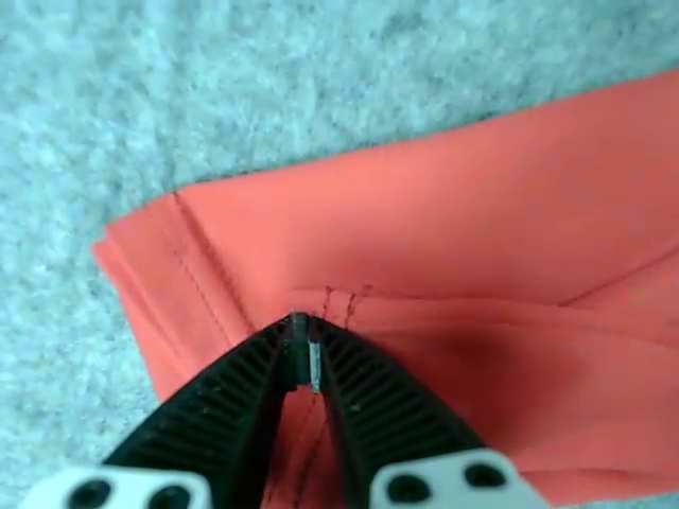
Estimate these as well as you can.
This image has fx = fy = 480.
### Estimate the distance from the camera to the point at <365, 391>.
0.10 m

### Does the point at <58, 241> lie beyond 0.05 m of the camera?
Yes

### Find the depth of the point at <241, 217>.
0.11 m

